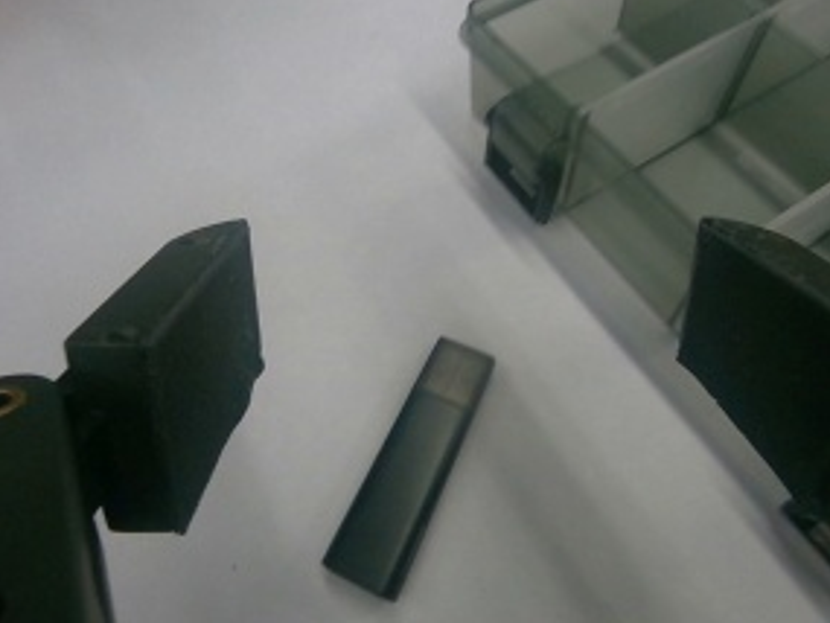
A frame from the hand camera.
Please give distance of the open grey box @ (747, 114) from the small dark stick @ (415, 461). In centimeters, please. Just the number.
14.1

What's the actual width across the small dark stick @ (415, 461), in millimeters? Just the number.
17

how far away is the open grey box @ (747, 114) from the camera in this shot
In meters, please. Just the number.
0.189

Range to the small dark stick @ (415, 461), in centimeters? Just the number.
14.7

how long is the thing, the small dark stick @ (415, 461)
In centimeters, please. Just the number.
5.9

